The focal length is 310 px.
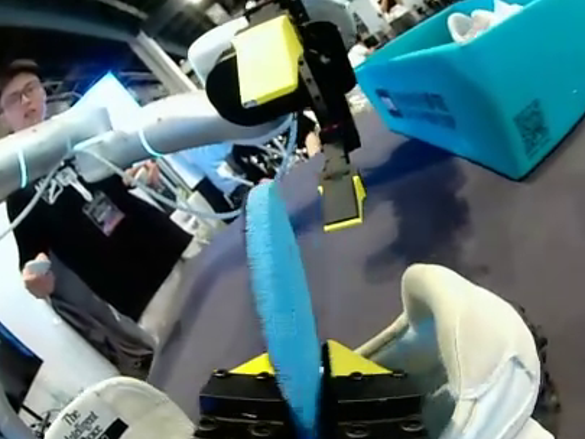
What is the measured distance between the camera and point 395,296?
0.252 meters

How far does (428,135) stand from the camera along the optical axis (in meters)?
0.385

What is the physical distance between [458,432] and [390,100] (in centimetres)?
44.6

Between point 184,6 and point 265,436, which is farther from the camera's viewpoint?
point 184,6

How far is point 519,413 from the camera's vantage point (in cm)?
6.9

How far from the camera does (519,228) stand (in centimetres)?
19.8

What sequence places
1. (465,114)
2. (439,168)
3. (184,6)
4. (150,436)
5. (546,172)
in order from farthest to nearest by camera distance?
(184,6) > (439,168) > (465,114) > (546,172) > (150,436)

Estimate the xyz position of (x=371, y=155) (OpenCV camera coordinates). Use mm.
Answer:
(142, -117, 526)

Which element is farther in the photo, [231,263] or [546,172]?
[231,263]

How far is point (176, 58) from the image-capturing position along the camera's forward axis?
615.4 cm

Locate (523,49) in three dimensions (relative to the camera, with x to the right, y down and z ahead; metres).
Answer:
(0.197, -0.153, 0.177)

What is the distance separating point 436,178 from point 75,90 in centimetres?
693.2

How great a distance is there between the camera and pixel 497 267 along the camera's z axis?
0.192 meters

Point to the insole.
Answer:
(280, 267)

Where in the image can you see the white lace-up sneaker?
(465, 368)

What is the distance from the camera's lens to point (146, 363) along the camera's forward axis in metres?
2.341

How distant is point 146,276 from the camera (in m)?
0.856

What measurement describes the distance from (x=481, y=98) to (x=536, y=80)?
0.221 ft

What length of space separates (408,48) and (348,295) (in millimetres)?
483
